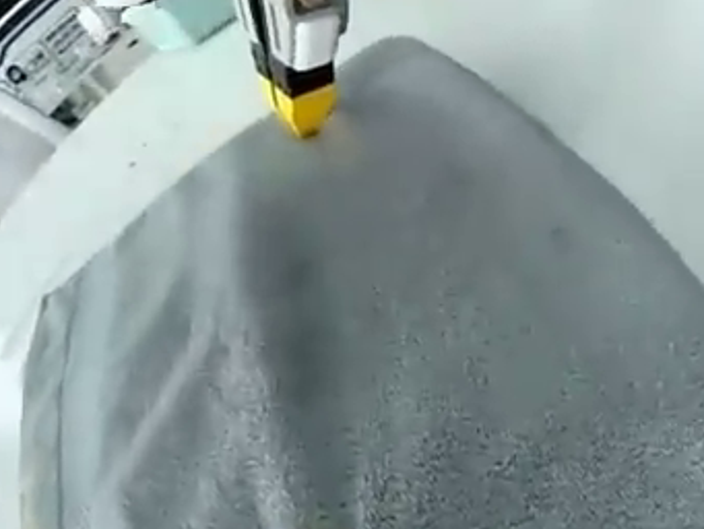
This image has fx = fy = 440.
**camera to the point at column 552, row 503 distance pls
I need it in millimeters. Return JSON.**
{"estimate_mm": 89}

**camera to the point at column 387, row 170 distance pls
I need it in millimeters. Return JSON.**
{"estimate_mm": 199}

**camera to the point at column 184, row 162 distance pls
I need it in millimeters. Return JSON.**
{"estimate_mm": 328}

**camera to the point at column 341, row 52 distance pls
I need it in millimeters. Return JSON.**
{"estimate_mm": 334}

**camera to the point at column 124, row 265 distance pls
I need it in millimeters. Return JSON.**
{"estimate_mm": 255}

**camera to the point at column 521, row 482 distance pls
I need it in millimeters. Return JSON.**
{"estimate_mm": 96}

